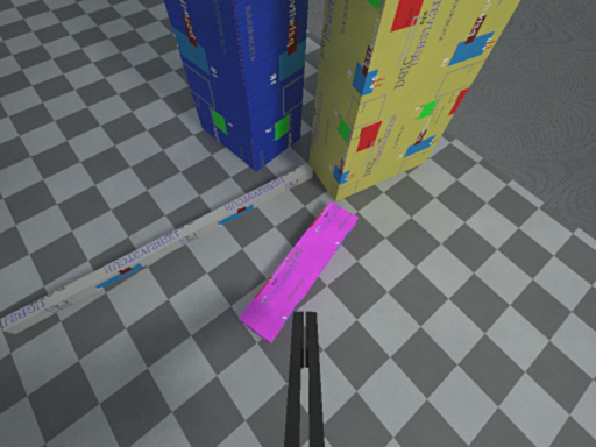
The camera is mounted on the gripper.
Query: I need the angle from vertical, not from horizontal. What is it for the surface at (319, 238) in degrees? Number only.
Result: 90
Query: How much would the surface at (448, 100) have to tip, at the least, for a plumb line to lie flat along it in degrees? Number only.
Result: 0
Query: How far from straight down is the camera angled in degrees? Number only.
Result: 29
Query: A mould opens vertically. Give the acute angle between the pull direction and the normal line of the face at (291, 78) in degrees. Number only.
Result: 90
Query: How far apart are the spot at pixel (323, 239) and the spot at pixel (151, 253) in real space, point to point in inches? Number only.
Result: 4.8
